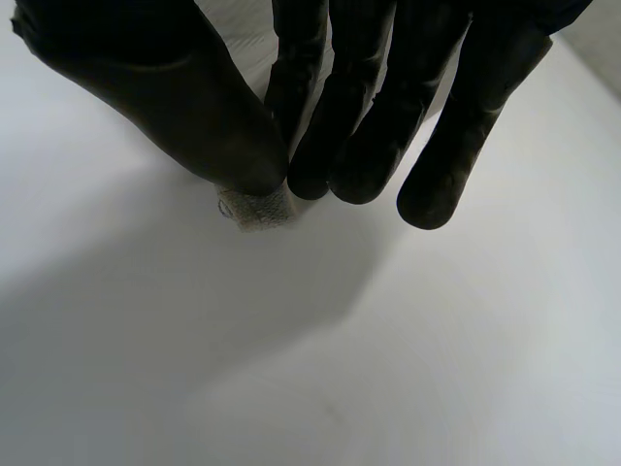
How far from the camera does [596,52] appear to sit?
0.547 m

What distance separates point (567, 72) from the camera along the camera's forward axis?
1.674ft

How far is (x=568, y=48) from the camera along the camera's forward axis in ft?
1.838

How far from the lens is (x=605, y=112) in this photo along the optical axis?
485 mm

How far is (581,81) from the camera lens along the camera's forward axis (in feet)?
1.695

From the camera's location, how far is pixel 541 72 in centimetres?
47.0

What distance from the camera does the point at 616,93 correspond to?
0.547 m
